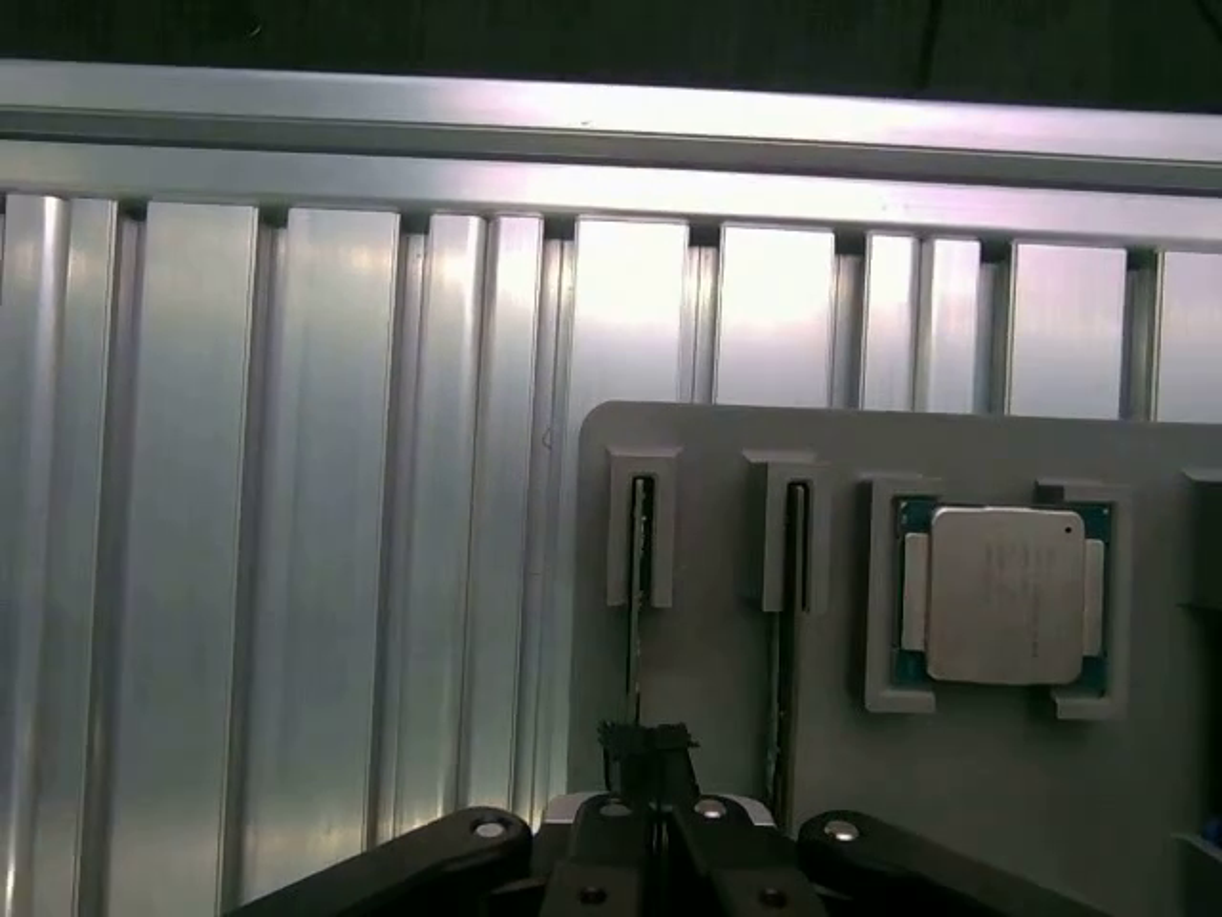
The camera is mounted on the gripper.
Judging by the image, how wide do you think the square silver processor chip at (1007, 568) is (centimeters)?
3.8 cm.

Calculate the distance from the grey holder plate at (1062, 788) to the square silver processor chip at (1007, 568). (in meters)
0.064 m.

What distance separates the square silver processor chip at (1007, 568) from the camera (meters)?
0.181 m.

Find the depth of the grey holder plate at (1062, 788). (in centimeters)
19.4 cm.

